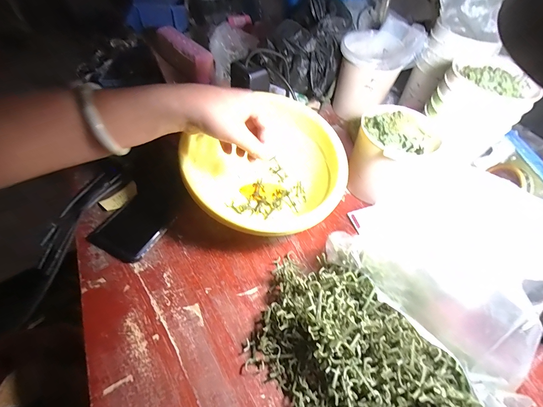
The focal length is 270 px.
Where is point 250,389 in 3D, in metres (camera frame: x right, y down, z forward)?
(-0.023, 0.200, 0.294)

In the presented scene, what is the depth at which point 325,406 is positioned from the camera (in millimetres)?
278

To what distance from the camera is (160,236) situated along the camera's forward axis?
387 mm

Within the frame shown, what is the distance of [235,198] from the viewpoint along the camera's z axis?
423 millimetres

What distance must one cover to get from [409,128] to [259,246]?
0.877 ft

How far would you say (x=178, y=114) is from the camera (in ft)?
0.88

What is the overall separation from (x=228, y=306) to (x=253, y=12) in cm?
82.6

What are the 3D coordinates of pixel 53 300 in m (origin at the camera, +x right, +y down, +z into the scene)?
(-0.640, 0.285, 0.804)

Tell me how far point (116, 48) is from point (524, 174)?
2.34 metres

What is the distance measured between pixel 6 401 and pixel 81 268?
0.18m

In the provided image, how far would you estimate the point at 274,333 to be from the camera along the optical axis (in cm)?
31.9

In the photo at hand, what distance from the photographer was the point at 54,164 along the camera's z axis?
25.7 centimetres

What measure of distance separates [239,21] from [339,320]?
2.796ft

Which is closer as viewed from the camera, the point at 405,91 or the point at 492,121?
the point at 492,121

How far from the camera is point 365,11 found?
651mm

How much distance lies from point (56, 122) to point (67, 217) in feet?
0.74

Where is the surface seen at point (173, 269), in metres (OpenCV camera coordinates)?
(-0.131, 0.088, 0.366)

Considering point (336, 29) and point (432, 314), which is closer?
point (432, 314)

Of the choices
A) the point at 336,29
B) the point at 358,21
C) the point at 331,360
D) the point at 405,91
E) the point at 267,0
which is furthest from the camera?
the point at 267,0

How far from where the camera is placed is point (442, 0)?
1.428ft

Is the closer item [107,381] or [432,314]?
[107,381]

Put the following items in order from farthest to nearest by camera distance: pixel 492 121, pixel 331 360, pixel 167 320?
pixel 492 121 > pixel 167 320 > pixel 331 360

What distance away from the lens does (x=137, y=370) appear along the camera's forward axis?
29.4cm
